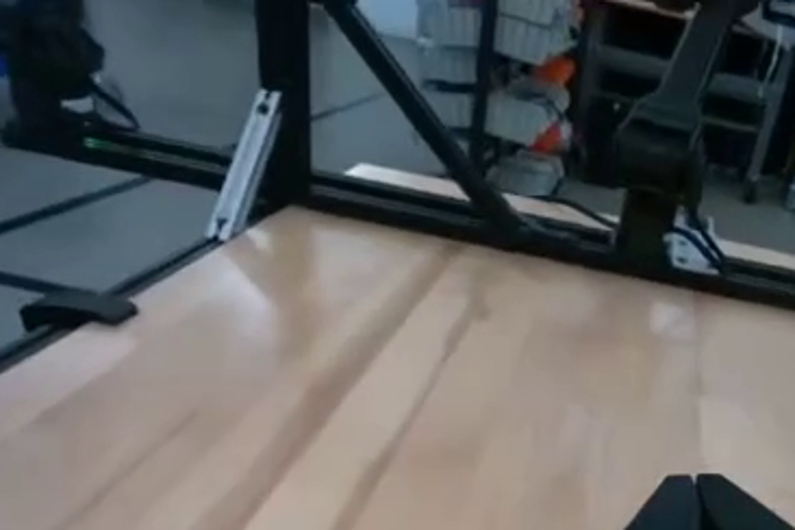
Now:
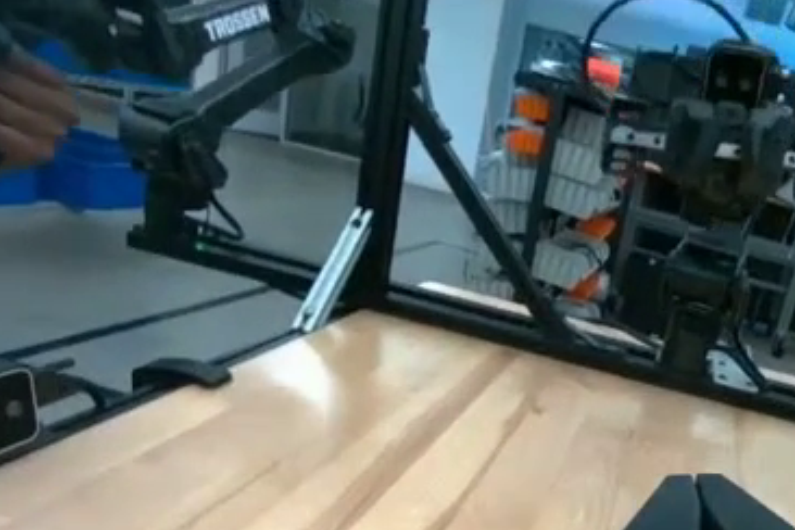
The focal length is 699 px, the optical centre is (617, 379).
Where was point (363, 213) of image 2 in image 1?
[269, 97]
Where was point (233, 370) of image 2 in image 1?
[138, 300]
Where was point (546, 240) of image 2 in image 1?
[499, 90]
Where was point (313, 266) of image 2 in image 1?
[223, 158]
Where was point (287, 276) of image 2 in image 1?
[196, 173]
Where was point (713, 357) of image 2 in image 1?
[671, 239]
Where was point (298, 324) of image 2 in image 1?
[213, 232]
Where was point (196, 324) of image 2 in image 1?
[132, 205]
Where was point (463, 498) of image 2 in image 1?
[403, 432]
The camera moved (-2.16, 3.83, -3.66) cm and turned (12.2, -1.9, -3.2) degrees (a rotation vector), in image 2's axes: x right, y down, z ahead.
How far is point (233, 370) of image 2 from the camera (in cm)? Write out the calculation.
Match in image 1: (138, 300)
Lens distortion: small
Without the rotation = (138, 300) rotated by (-12.2, 1.9, 3.2) degrees = (175, 424)
Shift in x = 175 - 233 = -58 px
Pixels from centre = 175 - 617 = -442 px
Depth = (focal length * move right - pixels from centre * move ahead) / shift = (699 * (-2.16) - (-442) * (-3.66)) / (-58) = (-1509.84 - 1617.72) / (-58) = -3127.56 / (-58) = 53.9 cm
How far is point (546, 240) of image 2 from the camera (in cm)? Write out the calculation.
Match in image 1: (499, 90)
Lens distortion: small
Without the rotation = (499, 90) rotated by (-12.2, 1.9, 3.2) degrees = (541, 248)
Shift in y = 248 - 240 = 8 px, too small to triangulate
Estimated depth ~ 283.4 cm
